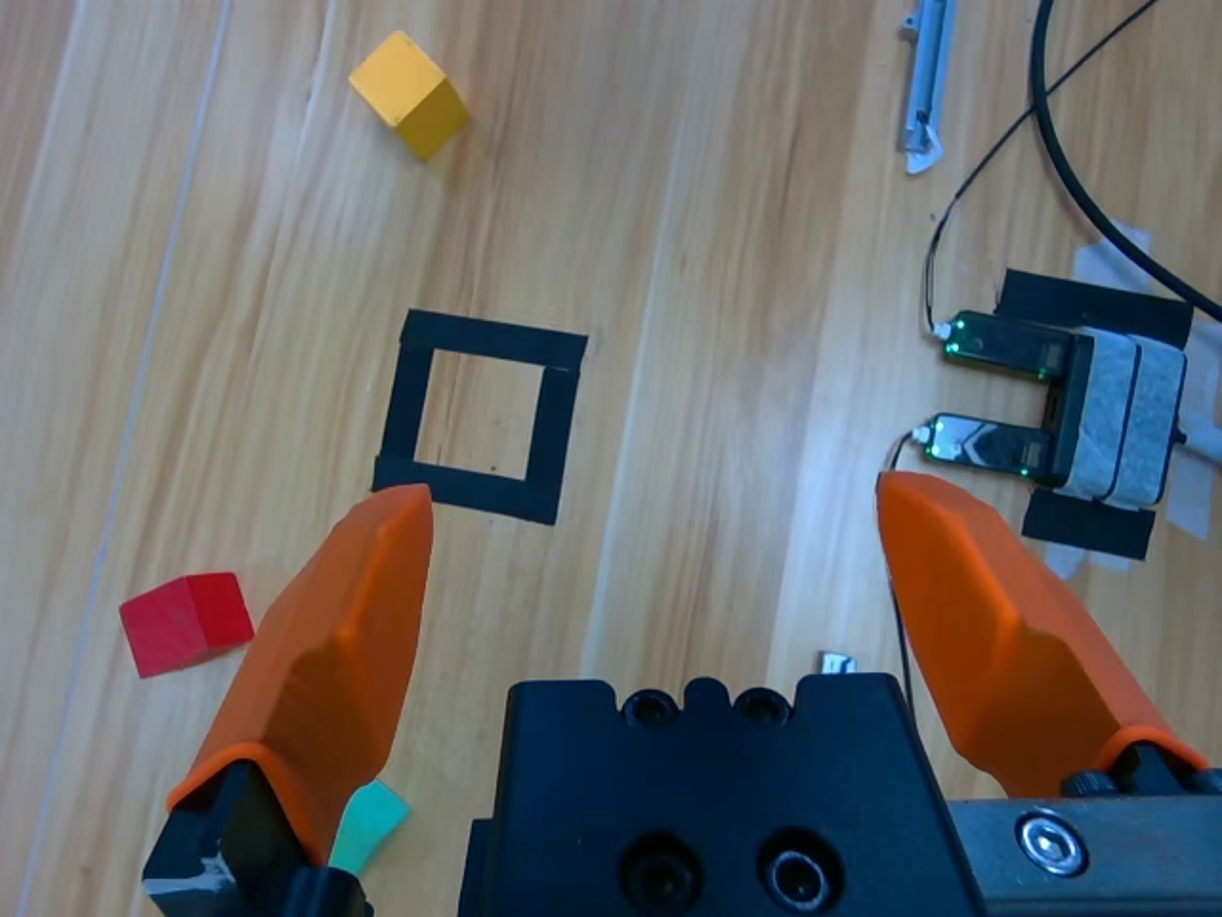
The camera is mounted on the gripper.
1. How far should the jaws open to grab the yellow cube at 411,92, in millimeters?
The physical width of the yellow cube at 411,92 comes out to 39 mm.
2. What distance is the yellow cube at 411,92 from the camera at, in millimeters?
The distance from the camera to the yellow cube at 411,92 is 384 mm.
3. Please report the distance between the lens and the teal-green cube at 365,828. In millimeters, please.
From where the picture was taken, the teal-green cube at 365,828 is about 364 mm away.
4. What's the camera's distance to the black tape square at 480,419, in millimeters?
The depth of the black tape square at 480,419 is 403 mm.
